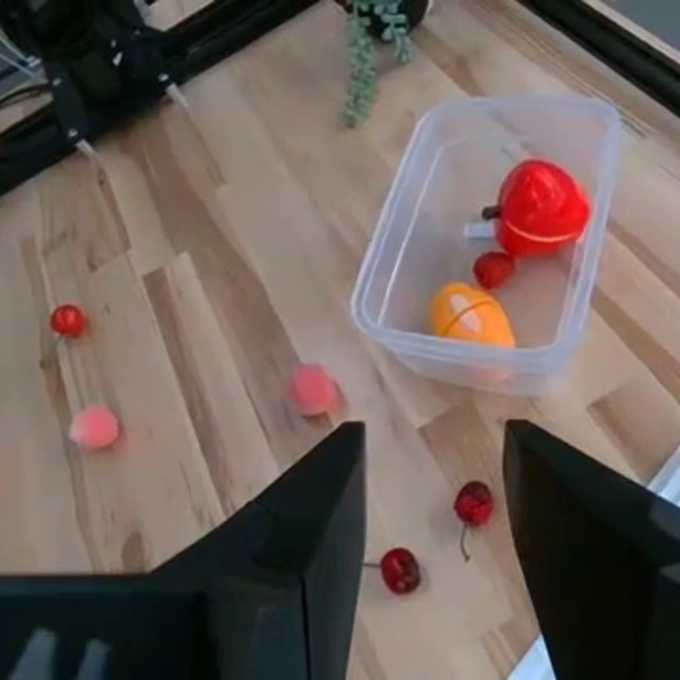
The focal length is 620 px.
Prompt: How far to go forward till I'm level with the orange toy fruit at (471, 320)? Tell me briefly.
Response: Something like 9.7 inches.

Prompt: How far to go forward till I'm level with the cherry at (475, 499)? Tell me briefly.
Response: Something like 7.4 inches.

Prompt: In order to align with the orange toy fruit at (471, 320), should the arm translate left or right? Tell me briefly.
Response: right

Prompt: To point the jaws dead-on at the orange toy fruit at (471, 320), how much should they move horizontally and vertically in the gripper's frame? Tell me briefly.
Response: You'd move 1.6 inches right and 2.3 inches down.

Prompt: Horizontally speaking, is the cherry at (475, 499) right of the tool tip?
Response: yes

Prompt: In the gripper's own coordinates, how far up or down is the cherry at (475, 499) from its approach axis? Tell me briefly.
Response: You need 5.6 inches down.

